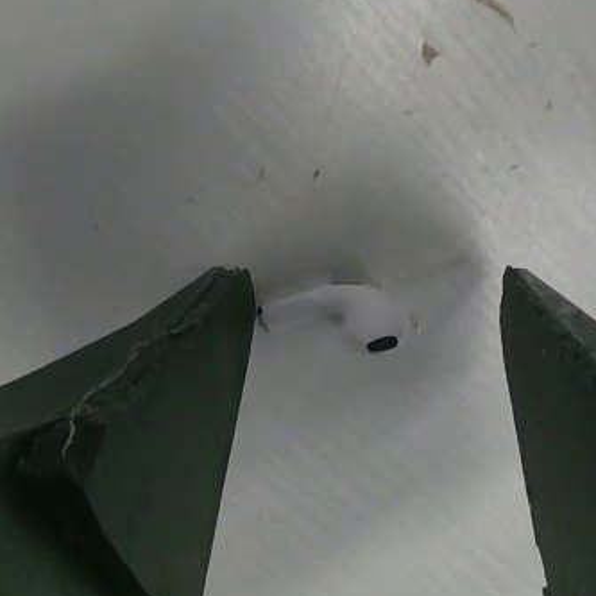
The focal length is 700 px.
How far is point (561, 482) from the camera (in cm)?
9.8
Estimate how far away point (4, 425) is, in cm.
6.6
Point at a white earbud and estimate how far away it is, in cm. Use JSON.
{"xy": [376, 321], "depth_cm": 15.9}
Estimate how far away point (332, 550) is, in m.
0.17
